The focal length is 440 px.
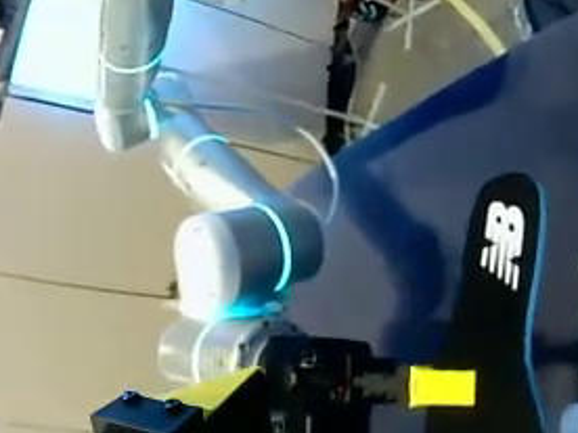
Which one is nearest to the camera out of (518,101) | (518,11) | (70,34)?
(518,101)

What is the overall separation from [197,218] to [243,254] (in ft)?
0.207

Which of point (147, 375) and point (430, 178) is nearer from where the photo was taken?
point (430, 178)

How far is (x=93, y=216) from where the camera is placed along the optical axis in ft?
6.770

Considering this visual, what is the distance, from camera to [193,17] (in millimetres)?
2339

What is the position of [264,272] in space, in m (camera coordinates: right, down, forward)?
(-0.027, 0.059, 0.466)

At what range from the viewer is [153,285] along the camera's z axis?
2168mm

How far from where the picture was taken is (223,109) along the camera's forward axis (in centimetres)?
227.4

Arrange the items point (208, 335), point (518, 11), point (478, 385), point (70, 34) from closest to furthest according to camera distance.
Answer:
point (478, 385), point (208, 335), point (518, 11), point (70, 34)

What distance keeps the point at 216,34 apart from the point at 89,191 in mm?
1111

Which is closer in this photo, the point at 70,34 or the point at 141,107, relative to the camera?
the point at 141,107

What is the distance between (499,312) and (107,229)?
2128 millimetres

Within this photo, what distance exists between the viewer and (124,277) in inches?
83.28

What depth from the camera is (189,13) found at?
7.642 feet

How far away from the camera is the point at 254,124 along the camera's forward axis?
2.433 metres

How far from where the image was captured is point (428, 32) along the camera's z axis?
198.6 cm

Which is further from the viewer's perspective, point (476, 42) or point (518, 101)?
point (476, 42)

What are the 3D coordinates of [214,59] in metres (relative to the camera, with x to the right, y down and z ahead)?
(-0.459, -0.859, 2.377)

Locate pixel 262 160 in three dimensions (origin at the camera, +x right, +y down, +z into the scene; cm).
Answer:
(-14.9, -30.3, 242.1)

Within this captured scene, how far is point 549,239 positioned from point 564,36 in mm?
275

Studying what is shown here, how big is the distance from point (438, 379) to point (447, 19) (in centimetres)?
203.9

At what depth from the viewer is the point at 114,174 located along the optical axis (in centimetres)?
211.0

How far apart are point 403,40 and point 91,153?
1716mm
